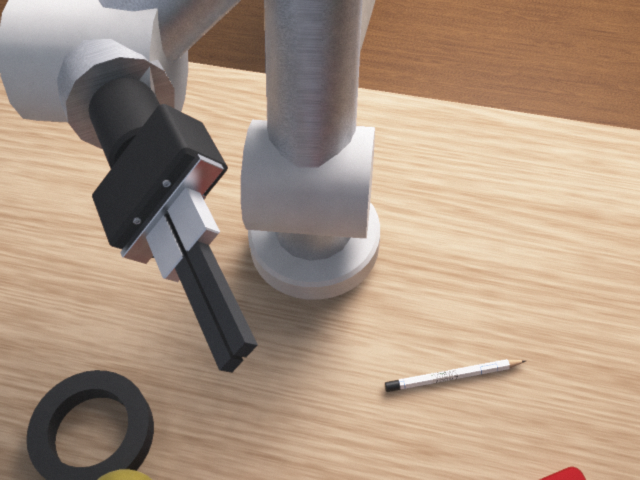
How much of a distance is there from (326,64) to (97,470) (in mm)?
419

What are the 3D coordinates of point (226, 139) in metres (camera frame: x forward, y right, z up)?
(0.928, -0.116, 0.124)

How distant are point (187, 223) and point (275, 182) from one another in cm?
22.4

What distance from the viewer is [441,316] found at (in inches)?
30.99

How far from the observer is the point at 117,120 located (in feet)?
1.726

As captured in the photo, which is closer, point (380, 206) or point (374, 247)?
point (374, 247)

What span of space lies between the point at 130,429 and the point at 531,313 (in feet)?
1.381

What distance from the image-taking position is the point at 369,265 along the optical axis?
79.9 cm

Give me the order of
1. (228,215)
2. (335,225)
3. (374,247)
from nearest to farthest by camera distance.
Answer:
(335,225)
(374,247)
(228,215)

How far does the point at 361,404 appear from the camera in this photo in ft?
2.420

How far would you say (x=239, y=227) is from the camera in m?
0.856

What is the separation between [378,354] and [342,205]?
172 millimetres

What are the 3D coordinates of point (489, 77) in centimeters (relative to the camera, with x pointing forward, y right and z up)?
(201.5, 45.6, 43.7)

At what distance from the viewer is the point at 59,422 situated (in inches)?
28.86

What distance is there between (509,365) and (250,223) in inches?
11.53

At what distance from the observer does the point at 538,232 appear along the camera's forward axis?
84.1 cm

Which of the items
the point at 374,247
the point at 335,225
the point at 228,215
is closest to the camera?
the point at 335,225

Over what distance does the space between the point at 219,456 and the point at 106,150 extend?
33.2 cm

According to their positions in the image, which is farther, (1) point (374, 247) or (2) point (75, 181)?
(2) point (75, 181)

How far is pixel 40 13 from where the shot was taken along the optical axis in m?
0.572

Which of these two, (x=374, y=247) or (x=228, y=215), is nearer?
(x=374, y=247)

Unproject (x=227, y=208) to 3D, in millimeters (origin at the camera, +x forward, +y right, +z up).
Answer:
(871, -108, 37)

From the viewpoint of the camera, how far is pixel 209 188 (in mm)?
503
